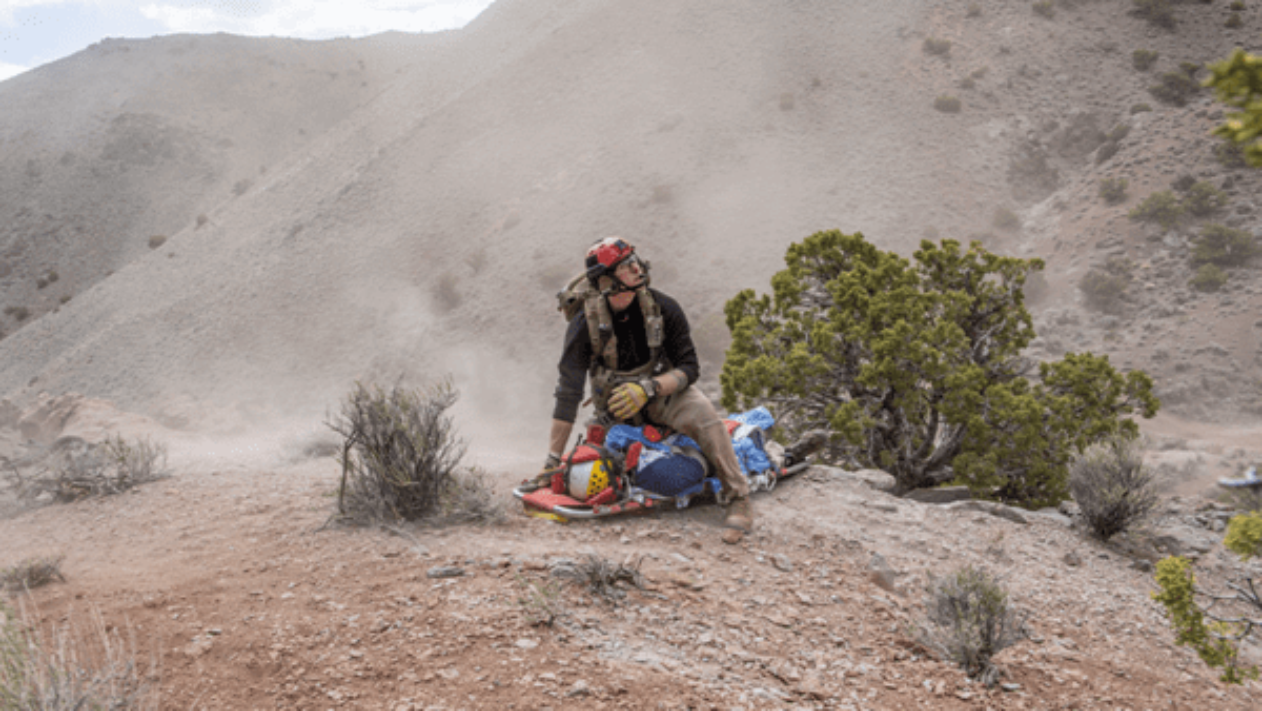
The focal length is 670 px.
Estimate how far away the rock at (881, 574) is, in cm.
413.9
